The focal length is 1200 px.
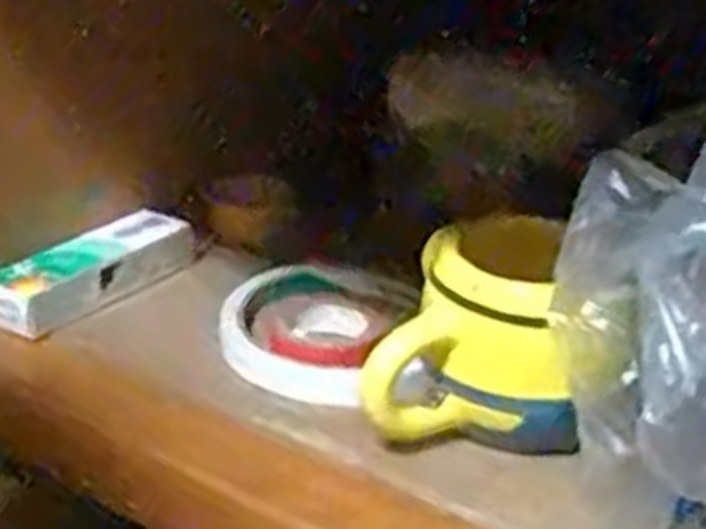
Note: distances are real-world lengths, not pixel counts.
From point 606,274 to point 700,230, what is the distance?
38mm

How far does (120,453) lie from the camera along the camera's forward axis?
412 mm

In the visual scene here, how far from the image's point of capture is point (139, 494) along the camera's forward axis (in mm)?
408

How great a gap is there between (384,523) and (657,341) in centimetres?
11.3

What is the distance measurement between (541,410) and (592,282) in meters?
0.07

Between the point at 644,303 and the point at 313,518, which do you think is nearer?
the point at 644,303

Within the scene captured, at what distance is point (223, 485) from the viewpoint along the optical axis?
0.39 metres

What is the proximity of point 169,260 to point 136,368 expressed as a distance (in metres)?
0.07

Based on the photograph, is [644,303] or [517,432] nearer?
[644,303]

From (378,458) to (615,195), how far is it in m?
0.14

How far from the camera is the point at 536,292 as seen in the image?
37.1 cm

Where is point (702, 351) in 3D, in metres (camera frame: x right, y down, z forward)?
(0.087, 0.021, 0.297)

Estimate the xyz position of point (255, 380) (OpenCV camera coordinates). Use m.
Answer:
(-0.035, 0.042, 0.442)

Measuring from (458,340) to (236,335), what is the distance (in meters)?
0.10

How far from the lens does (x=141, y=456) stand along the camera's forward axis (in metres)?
0.41

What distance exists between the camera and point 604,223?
30.7 centimetres

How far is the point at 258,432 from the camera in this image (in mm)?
418

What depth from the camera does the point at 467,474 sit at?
0.39 m

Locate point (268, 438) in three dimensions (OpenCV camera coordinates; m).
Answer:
(-0.028, 0.059, 0.415)

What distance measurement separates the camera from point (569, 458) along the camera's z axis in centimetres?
38.8
